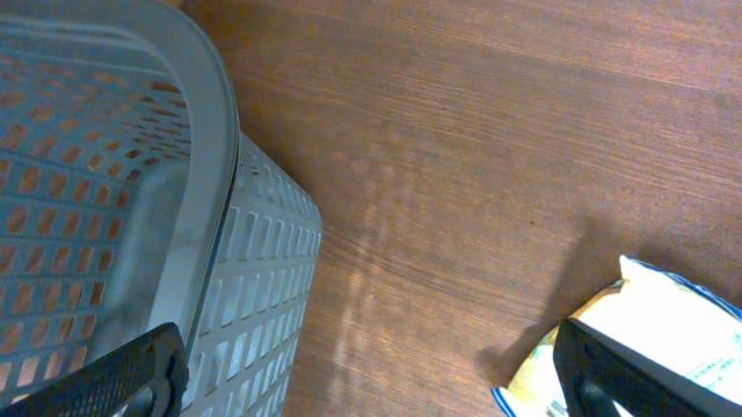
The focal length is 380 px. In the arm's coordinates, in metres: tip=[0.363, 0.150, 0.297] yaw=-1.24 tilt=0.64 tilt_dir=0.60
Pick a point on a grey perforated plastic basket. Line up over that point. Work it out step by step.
Grey perforated plastic basket: pixel (160, 226)
Going straight down, the gripper lands at: (430, 287)
Error right in the image ≈ -0.307 m
Error up in the image ≈ 0.066 m
Image right, in the arm's axes = (cos(yaw), sin(yaw)) = (cos(-1.24), sin(-1.24)) = (0.325, -0.946)
Image up, in the arm's axes = (-sin(yaw), cos(yaw)) = (0.946, 0.325)
Move = error right × image right + error up × image up = -0.307 × (0.325, -0.946) + 0.066 × (0.946, 0.325) = (-0.037, 0.312) m
Goal = tip + move = (0.363, 0.150) + (-0.037, 0.312) = (0.326, 0.462) m
Length of the move = √((-0.037)² + 0.312²) = 0.314 m
Lined up before moving (within 0.02 m)? 0.314 ≥ 0.02, so no
